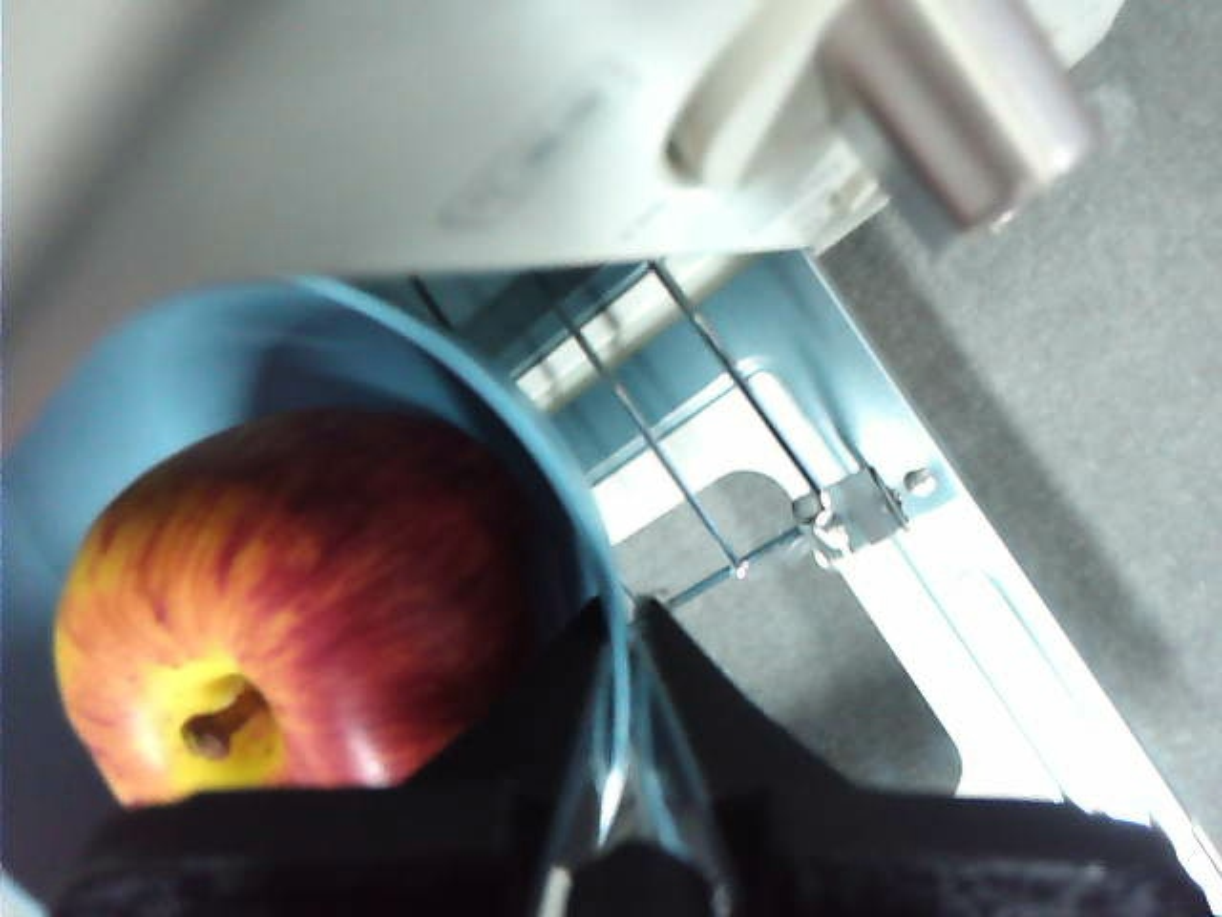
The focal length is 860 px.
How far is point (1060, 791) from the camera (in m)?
0.184
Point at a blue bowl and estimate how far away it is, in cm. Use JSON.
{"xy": [210, 362], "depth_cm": 14.7}
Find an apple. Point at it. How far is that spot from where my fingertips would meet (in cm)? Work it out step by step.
Where the fingertips would meet: pixel (625, 621), depth: about 13.4 cm
Apple: pixel (294, 610), depth: about 11.1 cm
Ahead = object depth - fingertip depth = 11.1 - 13.4 = -2.3 cm
Right of the fingertips: about -4.2 cm
Down from the fingertips: about -0.6 cm
Straight-line distance = sqrt(ahead^2 + right^2 + down^2) = sqrt((-2.3)^2 + (-4.2)^2 + (-0.6)^2) = 4.8 cm
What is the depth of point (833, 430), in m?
0.190
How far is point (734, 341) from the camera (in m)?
0.197
